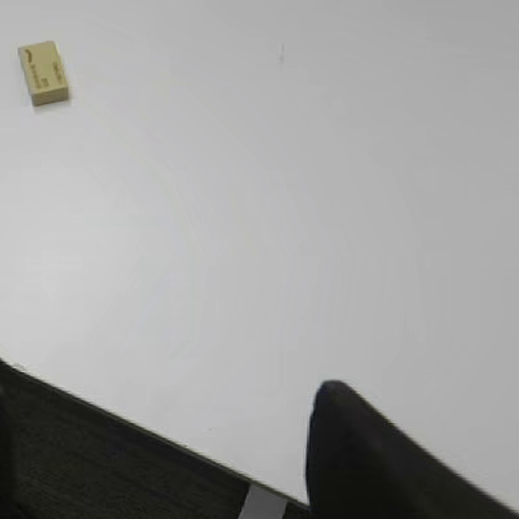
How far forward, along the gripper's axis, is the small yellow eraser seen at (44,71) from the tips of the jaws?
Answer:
0.28 meters
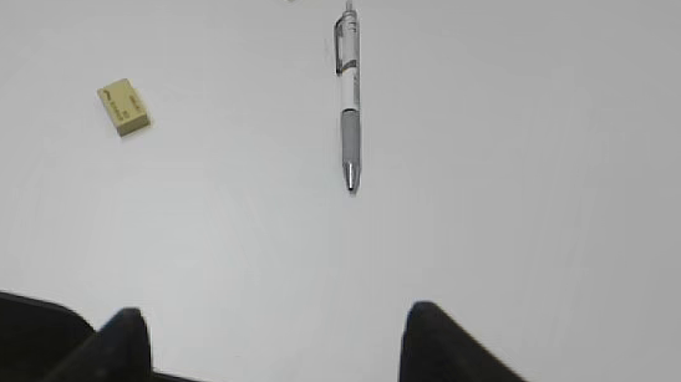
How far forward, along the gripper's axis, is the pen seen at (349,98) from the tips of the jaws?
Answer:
0.29 meters
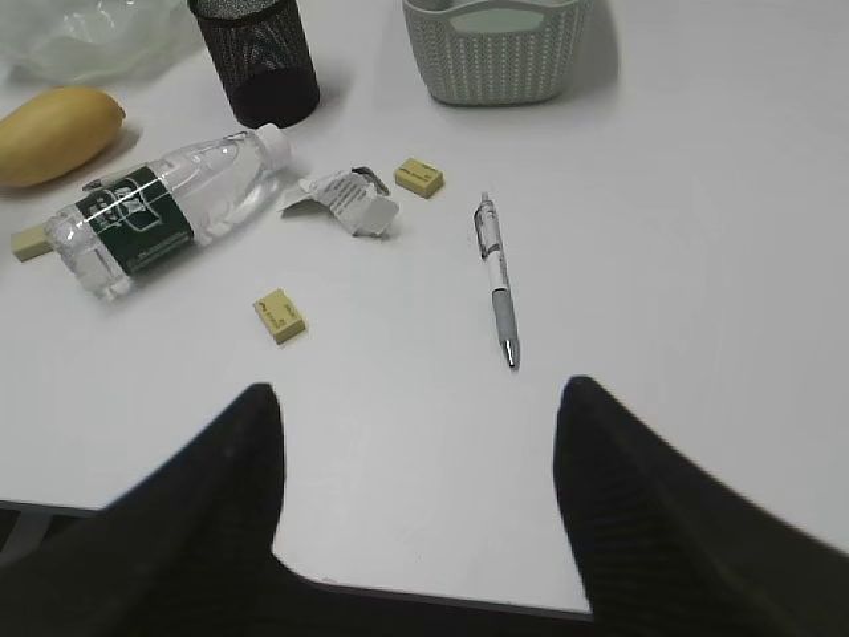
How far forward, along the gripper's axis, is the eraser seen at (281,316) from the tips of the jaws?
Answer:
0.28 meters
